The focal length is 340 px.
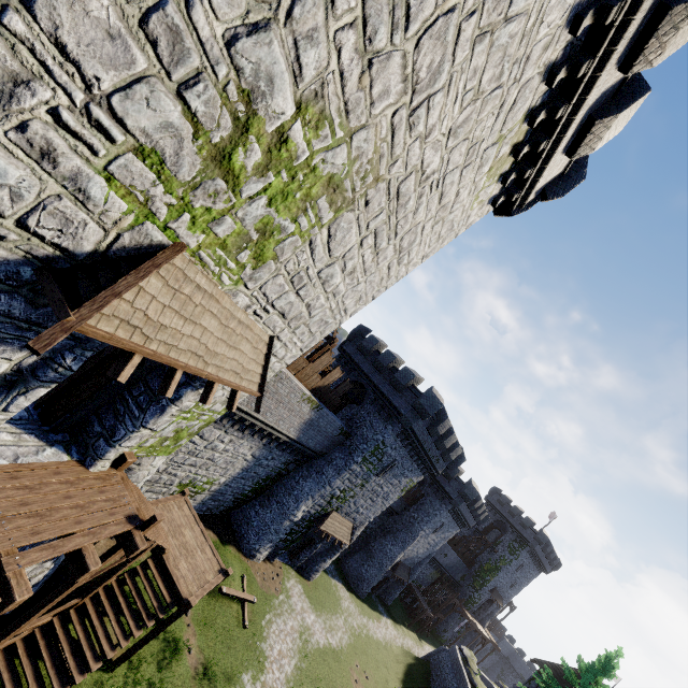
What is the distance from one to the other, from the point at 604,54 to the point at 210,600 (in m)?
25.1

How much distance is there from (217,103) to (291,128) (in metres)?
1.07

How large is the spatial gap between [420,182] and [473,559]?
218ft

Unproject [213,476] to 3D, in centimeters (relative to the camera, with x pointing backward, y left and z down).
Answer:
(-1925, 731, 743)

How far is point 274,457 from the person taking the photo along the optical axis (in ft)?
72.4

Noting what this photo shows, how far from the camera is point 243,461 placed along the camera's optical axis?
790 inches

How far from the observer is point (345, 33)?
3.94 meters

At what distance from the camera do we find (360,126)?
5160mm

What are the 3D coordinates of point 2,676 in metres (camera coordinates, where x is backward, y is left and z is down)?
(-8.37, 8.30, 8.09)

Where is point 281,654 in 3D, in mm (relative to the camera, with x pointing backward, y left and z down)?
(-19828, 3625, 17876)

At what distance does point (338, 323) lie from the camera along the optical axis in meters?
11.0

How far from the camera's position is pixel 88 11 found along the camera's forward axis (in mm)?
2588

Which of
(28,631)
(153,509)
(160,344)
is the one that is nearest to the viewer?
(160,344)

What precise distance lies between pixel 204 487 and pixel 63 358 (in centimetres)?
1706

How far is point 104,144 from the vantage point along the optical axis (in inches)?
130

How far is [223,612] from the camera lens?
57.5ft

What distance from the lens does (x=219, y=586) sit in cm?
1877

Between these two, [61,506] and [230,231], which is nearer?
[230,231]

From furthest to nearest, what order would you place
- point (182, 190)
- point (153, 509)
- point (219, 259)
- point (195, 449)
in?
1. point (195, 449)
2. point (153, 509)
3. point (219, 259)
4. point (182, 190)

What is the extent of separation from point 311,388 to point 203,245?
1453cm

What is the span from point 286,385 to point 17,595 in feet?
38.0

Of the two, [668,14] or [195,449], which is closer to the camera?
[668,14]

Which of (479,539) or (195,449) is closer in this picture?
(195,449)
